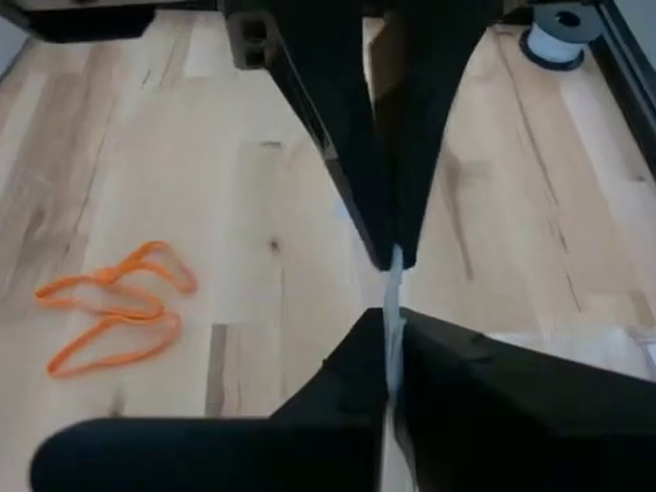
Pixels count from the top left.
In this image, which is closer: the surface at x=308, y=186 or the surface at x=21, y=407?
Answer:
The surface at x=21, y=407 sits closer.
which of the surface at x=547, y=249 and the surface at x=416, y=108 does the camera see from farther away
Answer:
The more distant is the surface at x=547, y=249.
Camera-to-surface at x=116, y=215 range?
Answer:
I'd say 32.1 centimeters.
